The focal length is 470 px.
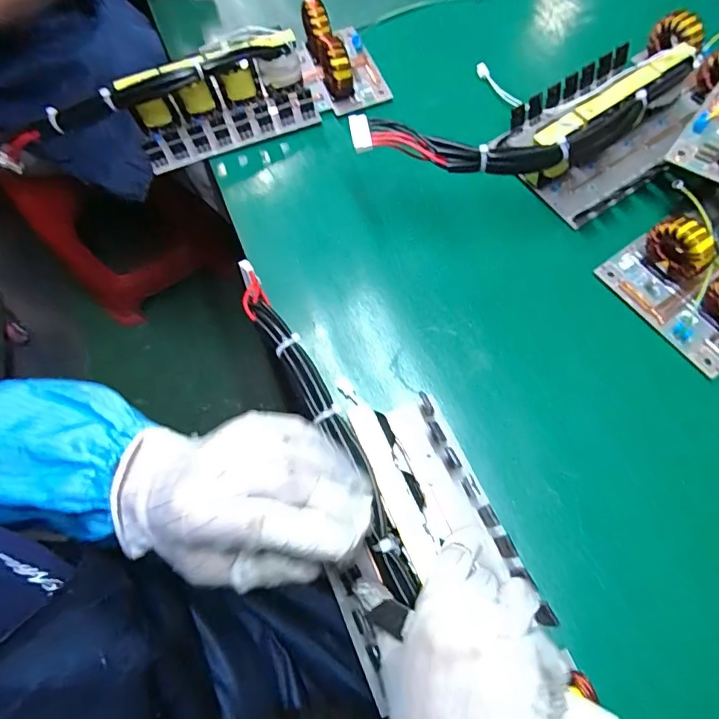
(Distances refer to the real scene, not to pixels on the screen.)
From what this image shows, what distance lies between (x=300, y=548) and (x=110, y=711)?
103mm

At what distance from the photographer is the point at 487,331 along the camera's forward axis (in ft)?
1.332

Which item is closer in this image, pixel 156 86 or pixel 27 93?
pixel 156 86

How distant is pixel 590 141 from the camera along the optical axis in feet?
1.307

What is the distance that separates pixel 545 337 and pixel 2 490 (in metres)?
0.399

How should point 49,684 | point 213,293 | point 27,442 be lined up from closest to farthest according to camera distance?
1. point 49,684
2. point 27,442
3. point 213,293

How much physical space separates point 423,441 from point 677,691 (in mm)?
231

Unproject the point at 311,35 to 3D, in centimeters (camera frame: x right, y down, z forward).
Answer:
(-5.2, -35.9, 53.1)

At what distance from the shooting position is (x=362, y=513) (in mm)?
248

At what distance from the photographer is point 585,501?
0.347m

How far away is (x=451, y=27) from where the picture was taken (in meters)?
0.519

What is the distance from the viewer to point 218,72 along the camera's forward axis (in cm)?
47.6

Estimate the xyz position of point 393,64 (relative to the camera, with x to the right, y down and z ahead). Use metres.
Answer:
(0.041, -0.341, 0.549)

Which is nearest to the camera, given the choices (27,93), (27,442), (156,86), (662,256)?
(27,442)

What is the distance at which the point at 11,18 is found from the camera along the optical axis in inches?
26.17

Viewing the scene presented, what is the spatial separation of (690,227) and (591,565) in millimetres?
270

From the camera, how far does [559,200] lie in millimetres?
445

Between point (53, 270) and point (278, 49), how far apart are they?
4.534ft

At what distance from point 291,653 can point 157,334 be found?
3.496ft

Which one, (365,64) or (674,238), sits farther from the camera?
(365,64)

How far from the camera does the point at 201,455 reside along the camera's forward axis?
252 millimetres

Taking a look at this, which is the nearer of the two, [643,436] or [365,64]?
[643,436]

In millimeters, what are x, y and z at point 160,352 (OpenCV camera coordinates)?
(-545, -20, 1332)
